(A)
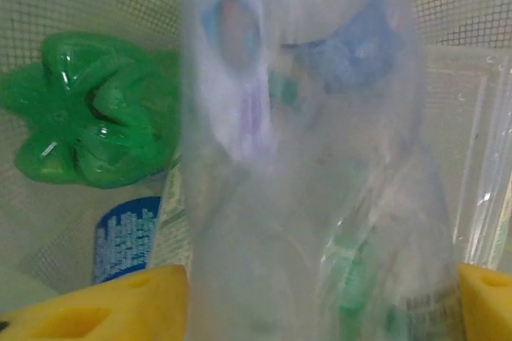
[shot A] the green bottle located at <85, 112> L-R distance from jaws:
3.2 inches to the left.
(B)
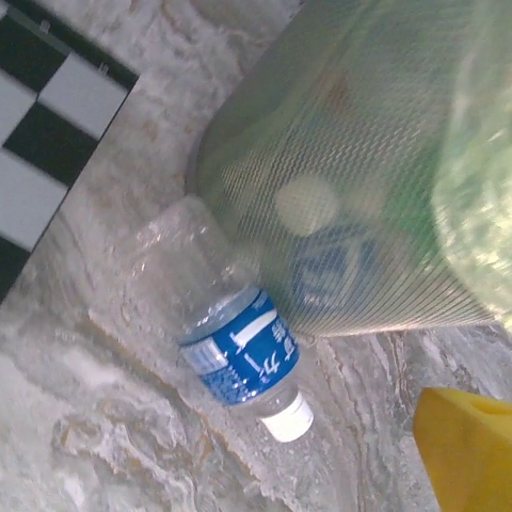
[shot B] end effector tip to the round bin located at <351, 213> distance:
5.2 inches.
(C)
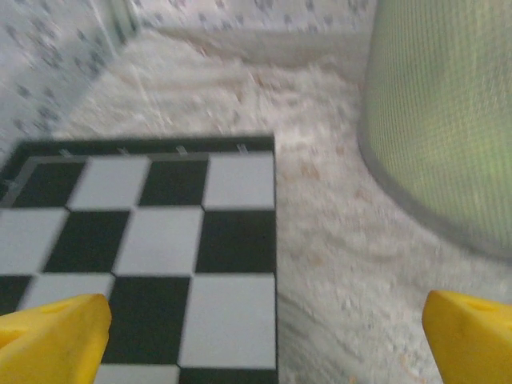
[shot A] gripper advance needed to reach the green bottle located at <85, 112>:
2.1 inches.
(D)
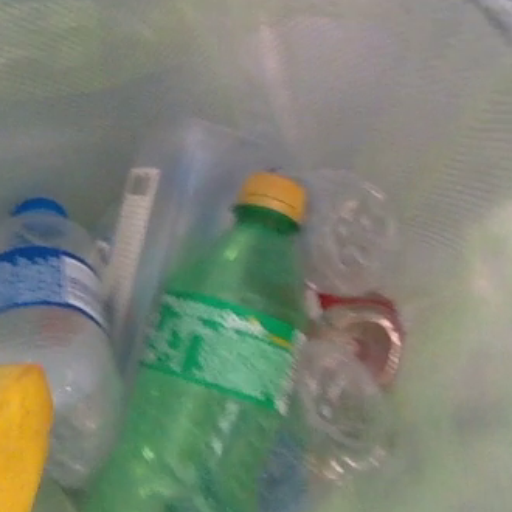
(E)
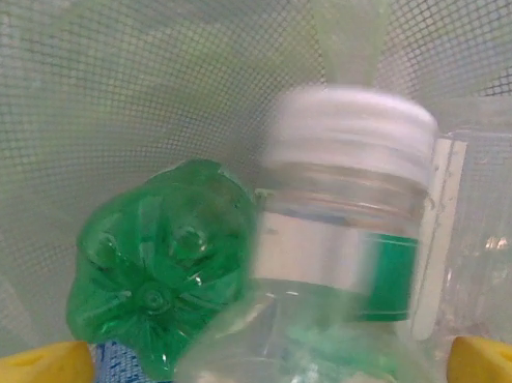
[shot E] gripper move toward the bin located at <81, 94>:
2.9 inches to the left, 1.7 inches up, 3.8 inches forward.
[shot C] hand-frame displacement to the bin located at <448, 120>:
3.7 inches to the right, 1.4 inches up, 3.6 inches forward.
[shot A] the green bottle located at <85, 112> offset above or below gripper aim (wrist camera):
1.0 inches up.
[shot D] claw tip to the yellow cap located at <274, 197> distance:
6.8 inches.
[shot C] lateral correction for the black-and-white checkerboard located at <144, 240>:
2.5 inches to the left.
